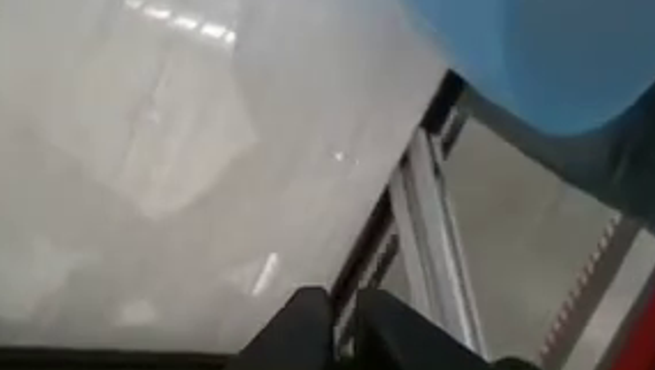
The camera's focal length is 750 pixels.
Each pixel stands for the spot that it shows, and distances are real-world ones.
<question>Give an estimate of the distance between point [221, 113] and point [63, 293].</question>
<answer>The Euclidean distance from point [221, 113] to point [63, 293] measures 2.7 inches.</answer>
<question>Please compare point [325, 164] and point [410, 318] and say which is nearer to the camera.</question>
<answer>Between point [410, 318] and point [325, 164], the nearer to the camera turns out to be point [410, 318].</answer>
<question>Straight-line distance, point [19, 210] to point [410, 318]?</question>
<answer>Straight-line distance, point [19, 210] to point [410, 318]: 4.7 inches.</answer>
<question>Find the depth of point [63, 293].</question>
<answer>Point [63, 293] lies at roughly 7.9 inches from the camera.</answer>
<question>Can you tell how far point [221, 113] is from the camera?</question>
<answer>Along the camera's viewing axis, point [221, 113] is 8.6 inches out.</answer>
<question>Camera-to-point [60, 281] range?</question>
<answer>Point [60, 281] lies at roughly 7.8 inches from the camera.</answer>
